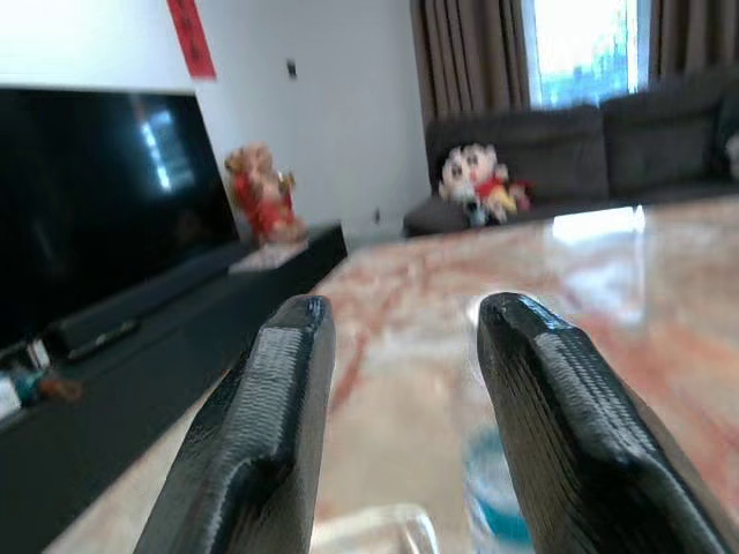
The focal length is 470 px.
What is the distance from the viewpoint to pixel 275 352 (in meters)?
0.068

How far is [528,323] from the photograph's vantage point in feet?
0.258

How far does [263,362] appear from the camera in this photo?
67 mm

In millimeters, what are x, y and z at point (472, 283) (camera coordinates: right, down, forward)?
(126, 12, 583)

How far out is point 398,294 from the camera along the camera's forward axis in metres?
0.603

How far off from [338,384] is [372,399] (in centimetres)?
4.6

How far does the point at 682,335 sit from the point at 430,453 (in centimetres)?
23.7

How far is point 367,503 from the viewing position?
0.269 metres

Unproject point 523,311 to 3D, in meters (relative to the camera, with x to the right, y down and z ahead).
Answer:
(0.027, 0.007, 0.084)

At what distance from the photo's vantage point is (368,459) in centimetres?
30.9

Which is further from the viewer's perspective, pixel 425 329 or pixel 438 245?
pixel 438 245

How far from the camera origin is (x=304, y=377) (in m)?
0.065

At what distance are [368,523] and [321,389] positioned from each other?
21.4 cm

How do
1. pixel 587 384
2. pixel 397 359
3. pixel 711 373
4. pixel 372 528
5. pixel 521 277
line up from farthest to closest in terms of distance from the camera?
pixel 521 277, pixel 397 359, pixel 711 373, pixel 372 528, pixel 587 384

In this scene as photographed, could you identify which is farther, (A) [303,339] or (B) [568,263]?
(B) [568,263]

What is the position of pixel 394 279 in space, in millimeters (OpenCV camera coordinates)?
(31, 9, 672)

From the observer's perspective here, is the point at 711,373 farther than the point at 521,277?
No

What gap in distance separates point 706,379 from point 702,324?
3.30 inches

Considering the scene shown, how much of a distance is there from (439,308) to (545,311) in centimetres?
44.9

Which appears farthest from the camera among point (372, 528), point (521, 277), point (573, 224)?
point (573, 224)

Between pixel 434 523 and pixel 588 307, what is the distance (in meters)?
0.295

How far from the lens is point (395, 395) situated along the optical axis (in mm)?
383

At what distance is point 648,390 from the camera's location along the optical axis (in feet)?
1.051
